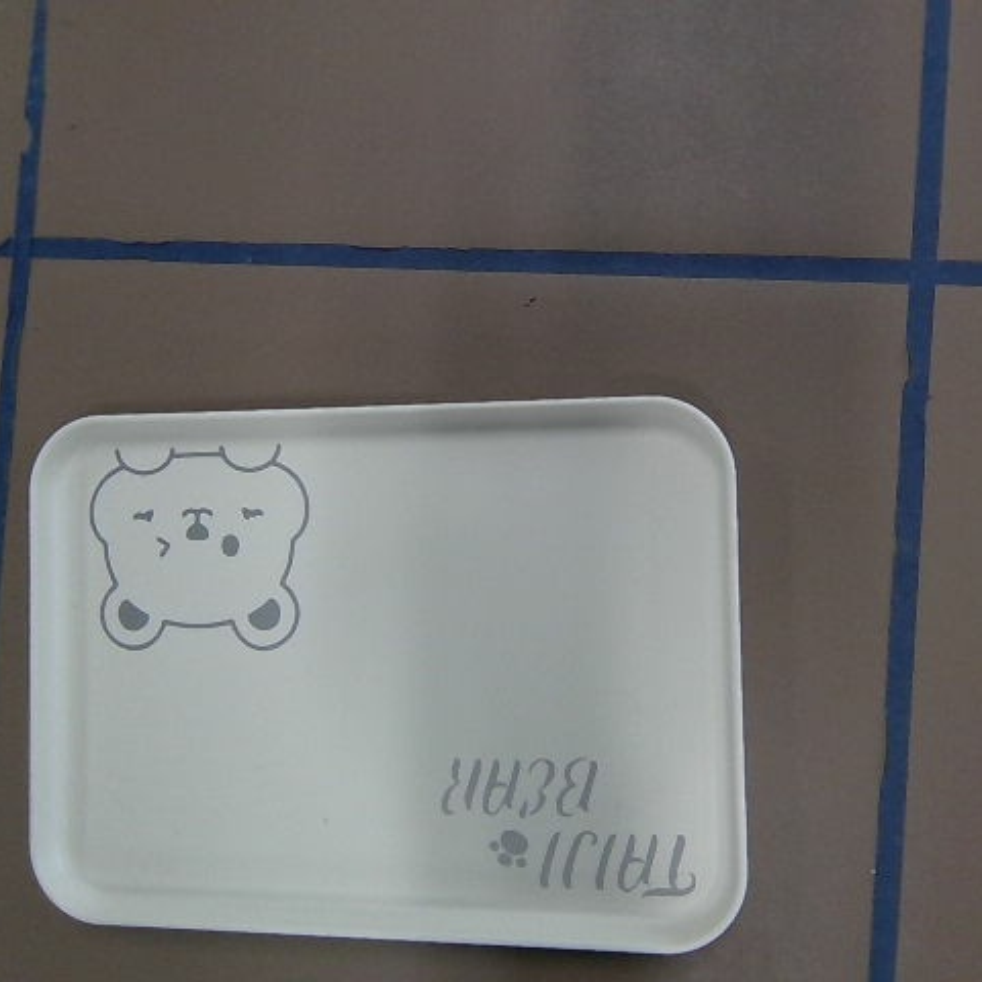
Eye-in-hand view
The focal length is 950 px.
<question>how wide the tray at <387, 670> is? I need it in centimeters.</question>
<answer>approx. 31.3 cm</answer>
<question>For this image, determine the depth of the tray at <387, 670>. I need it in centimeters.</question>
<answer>approx. 40.9 cm</answer>
